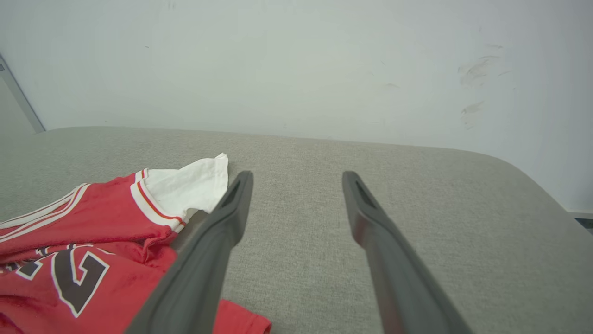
Determine the distance from the surface at (x=108, y=132) to the surface at (x=179, y=142). Reply in plain English.
Around 8.2 in, point to point.
Determine the distance from the surface at (x=85, y=111) to the surface at (x=278, y=189). Reply in plain English.
Around 34.0 in, point to point.
Determine the distance from the surface at (x=411, y=96) to the surface at (x=207, y=62). Reply in plain English.
Around 21.2 in, point to point.
The surface at (x=108, y=132) is how far from the camera? Reply in plain English.
Looks like 19.8 in.
Can you tell how far the surface at (x=207, y=62) is from the camera? Reply in plain English.
23.6 in.
Is the surface at (x=411, y=96) nearer to the point the photo was taken from than the surface at (x=179, y=142)? (yes/no)
no
